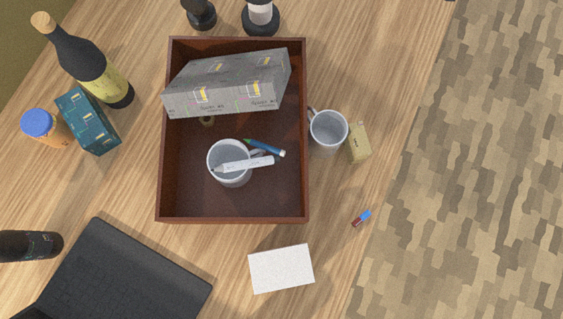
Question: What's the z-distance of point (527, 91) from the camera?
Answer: approx. 187.4 cm

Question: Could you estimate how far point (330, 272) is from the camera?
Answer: approx. 78.1 cm

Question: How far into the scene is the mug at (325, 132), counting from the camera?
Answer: approx. 84.9 cm

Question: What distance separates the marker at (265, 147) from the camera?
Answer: approx. 74.3 cm

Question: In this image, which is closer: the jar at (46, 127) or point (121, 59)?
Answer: the jar at (46, 127)

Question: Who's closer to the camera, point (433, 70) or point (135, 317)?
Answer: point (135, 317)

